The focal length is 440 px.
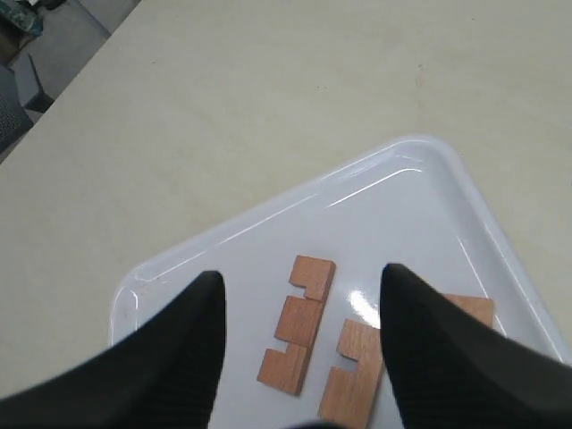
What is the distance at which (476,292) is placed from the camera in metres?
0.224

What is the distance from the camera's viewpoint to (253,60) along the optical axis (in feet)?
1.328

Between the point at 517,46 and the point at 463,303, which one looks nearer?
the point at 463,303

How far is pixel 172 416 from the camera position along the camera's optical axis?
0.074 metres

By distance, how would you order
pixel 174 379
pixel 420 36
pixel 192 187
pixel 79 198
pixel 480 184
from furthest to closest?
pixel 79 198, pixel 192 187, pixel 420 36, pixel 480 184, pixel 174 379

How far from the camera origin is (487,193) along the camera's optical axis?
0.247 m

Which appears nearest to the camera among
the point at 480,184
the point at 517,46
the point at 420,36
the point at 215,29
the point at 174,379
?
the point at 174,379

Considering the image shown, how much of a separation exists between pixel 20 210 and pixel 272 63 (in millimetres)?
304

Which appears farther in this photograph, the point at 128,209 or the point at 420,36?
the point at 128,209

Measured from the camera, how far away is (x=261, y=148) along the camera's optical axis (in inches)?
13.54

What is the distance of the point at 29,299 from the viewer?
38.5cm

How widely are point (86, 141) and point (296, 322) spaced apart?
330mm

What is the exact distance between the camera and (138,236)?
0.360 meters

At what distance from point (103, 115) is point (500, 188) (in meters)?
0.400

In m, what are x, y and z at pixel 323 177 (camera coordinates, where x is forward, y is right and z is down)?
(0.296, 0.026, -0.013)

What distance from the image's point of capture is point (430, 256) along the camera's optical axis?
0.242 metres

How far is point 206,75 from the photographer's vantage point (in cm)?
42.5

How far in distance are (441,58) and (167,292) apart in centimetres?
25.2

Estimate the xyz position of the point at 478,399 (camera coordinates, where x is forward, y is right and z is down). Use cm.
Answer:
(6.2, 2.7, 2.8)

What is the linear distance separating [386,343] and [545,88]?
219 millimetres

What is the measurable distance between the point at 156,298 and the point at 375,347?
163 millimetres

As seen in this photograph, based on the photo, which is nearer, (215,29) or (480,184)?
(480,184)

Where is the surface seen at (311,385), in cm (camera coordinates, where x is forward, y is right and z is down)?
(23.8, 1.4, 10.1)
